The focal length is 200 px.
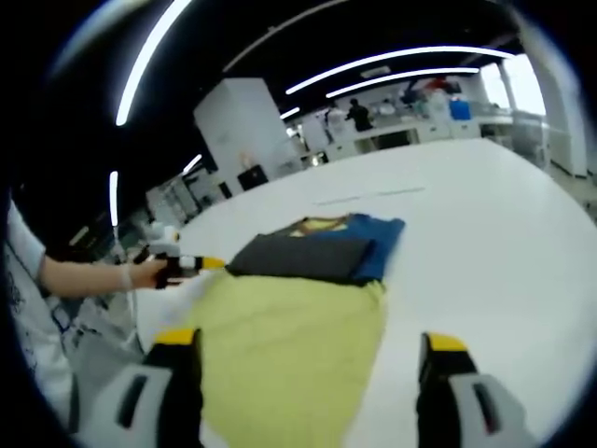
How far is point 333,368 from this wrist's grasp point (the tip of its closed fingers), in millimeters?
78

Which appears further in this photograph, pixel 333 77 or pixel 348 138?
pixel 333 77

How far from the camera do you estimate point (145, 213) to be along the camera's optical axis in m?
4.04

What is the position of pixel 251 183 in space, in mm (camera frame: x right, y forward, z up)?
(-821, 2696, 846)

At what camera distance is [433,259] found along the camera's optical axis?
0.22 metres

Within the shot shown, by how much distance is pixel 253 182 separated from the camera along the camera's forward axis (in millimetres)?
2679

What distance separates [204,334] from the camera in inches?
10.50

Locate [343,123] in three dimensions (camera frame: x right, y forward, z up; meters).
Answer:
(0.458, 2.125, 1.488)

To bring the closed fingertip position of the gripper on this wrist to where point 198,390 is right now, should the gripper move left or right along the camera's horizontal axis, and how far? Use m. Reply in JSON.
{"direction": "left", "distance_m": 0.063}

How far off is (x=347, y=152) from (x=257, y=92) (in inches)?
79.42

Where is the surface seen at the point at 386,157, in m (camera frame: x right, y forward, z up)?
(0.352, 0.762, 0.373)

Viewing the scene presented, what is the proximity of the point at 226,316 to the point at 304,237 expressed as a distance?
0.717 ft

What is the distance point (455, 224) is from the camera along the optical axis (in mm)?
254

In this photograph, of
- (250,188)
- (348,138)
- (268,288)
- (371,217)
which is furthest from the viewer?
(250,188)

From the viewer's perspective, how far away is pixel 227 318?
283 millimetres

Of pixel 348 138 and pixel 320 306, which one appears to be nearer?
pixel 320 306

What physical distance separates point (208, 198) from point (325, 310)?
582.8 cm

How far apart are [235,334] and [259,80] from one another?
12.849ft

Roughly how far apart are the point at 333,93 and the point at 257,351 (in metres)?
6.50

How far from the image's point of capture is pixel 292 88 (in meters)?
3.91

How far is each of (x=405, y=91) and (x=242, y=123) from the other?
5025mm

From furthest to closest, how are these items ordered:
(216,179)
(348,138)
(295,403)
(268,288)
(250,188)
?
(216,179)
(250,188)
(348,138)
(268,288)
(295,403)

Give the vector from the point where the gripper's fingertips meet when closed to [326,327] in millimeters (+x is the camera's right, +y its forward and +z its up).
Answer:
(10, 81, -43)

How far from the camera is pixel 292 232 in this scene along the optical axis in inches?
18.02

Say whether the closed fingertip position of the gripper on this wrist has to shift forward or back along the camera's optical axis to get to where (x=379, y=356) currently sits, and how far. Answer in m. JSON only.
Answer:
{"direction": "forward", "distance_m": 0.028}

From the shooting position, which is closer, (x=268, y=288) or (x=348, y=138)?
(x=268, y=288)

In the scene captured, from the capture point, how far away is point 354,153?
85.41 inches
